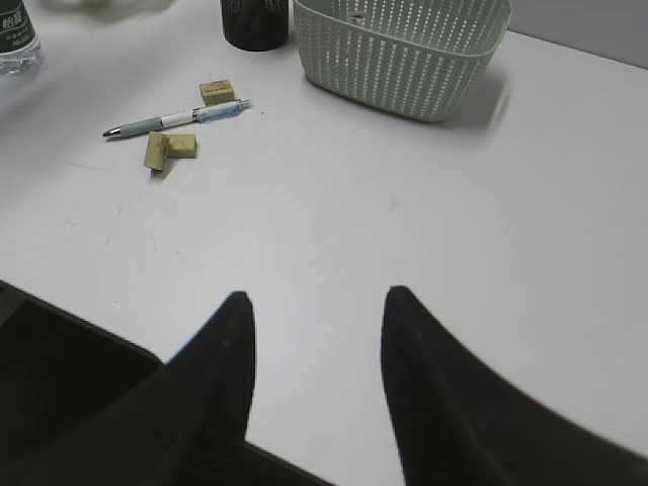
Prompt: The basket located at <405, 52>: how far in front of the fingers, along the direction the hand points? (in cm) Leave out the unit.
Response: 37.7

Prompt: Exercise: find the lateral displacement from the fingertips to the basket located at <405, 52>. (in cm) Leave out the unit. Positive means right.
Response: +8.4

